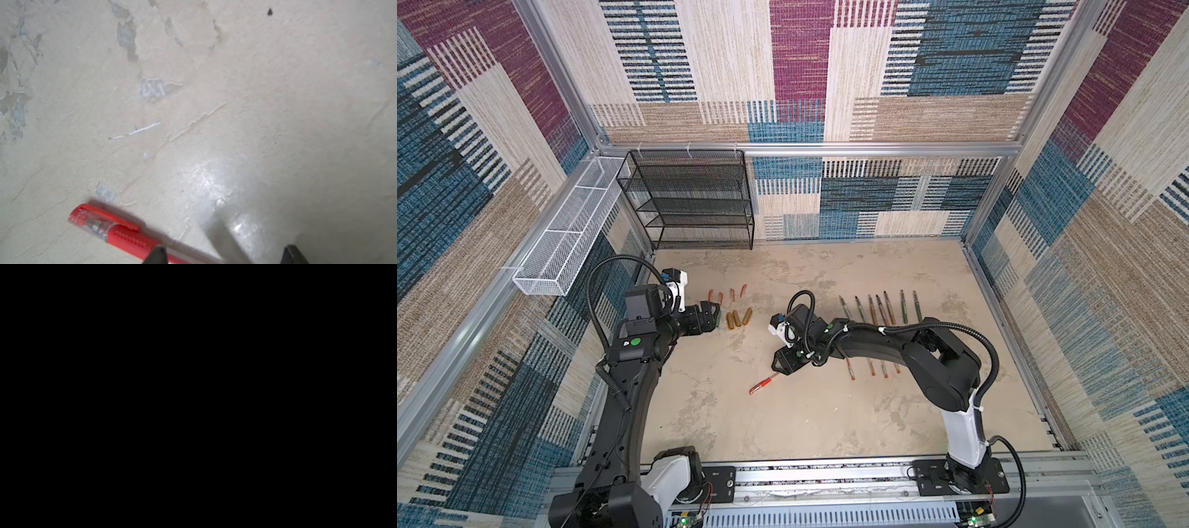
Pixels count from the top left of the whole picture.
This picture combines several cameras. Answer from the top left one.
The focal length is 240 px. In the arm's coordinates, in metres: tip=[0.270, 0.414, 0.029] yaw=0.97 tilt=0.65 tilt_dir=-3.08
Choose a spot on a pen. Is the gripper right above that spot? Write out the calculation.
Pen: at (126, 236)
Spot straight below the gripper: (235, 247)
Offset right in the image ≈ -0.059 m
Offset up in the image ≈ -0.003 m
Image right, in the arm's axes = (cos(yaw), sin(yaw)) = (cos(0.97), sin(0.97)) = (0.565, 0.825)
Image up, in the arm's axes = (-sin(yaw), cos(yaw)) = (-0.825, 0.565)
Move = offset right × image right + offset up × image up = -0.059 × (0.565, 0.825) + (-0.003) × (-0.825, 0.565) = (-0.031, -0.050) m
Target = tip + move = (0.270, 0.414) + (-0.031, -0.050) = (0.239, 0.364) m
Distance to move = √((-0.031)² + (-0.050)²) = 0.059 m
Lined up (within 0.02 m)? 0.059 ≥ 0.02, so no
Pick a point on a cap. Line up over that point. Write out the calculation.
Cap: at (91, 219)
Spot straight below the gripper: (235, 247)
Offset right in the image ≈ -0.090 m
Offset up in the image ≈ 0.002 m
Image right, in the arm's axes = (cos(yaw), sin(yaw)) = (cos(0.97), sin(0.97)) = (0.565, 0.825)
Image up, in the arm's axes = (-sin(yaw), cos(yaw)) = (-0.825, 0.565)
Move = offset right × image right + offset up × image up = -0.090 × (0.565, 0.825) + 0.002 × (-0.825, 0.565) = (-0.052, -0.073) m
Target = tip + move = (0.270, 0.414) + (-0.052, -0.073) = (0.218, 0.341) m
Distance to move = √((-0.052)² + (-0.073)²) = 0.090 m
Already lined up (within 0.02 m)? 0.090 ≥ 0.02, so no
